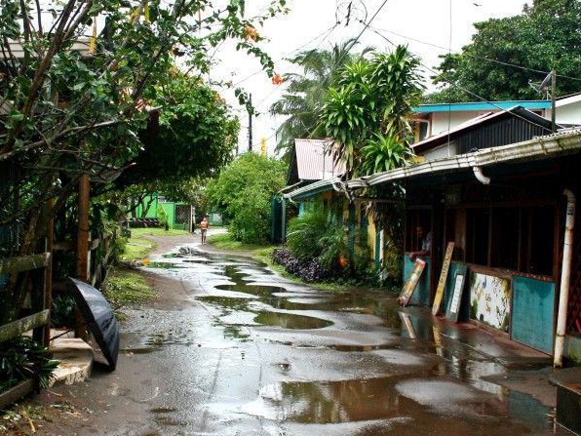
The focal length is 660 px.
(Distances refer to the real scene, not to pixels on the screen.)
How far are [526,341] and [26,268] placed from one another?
24.3ft

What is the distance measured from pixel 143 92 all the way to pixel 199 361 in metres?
3.37

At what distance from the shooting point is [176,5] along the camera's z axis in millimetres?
5654

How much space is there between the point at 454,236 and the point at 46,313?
933 cm

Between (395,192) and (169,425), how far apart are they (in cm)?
1208

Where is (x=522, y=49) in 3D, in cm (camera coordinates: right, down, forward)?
(981, -716, 2938)

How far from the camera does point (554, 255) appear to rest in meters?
9.51

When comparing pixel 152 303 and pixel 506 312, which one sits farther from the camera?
pixel 152 303

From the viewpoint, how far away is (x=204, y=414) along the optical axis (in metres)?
6.11

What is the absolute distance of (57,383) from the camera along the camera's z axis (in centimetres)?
637

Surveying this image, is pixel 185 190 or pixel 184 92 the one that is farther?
pixel 185 190

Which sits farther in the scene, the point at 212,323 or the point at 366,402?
the point at 212,323

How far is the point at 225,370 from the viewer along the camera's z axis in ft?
25.9

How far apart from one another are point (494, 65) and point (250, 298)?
20216 millimetres

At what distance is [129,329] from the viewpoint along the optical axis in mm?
10307

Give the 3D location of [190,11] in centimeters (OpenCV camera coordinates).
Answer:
(-88, -180, 578)

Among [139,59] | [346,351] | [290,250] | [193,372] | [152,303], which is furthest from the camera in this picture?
[290,250]

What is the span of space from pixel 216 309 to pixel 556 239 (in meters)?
6.32

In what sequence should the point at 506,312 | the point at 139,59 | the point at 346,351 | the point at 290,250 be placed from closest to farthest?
the point at 139,59 < the point at 346,351 < the point at 506,312 < the point at 290,250

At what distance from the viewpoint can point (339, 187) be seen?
17.2m

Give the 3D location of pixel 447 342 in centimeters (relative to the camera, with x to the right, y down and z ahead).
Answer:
(240, 192, 1043)

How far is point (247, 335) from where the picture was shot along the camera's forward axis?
10.3 meters

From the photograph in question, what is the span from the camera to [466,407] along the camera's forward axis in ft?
22.2
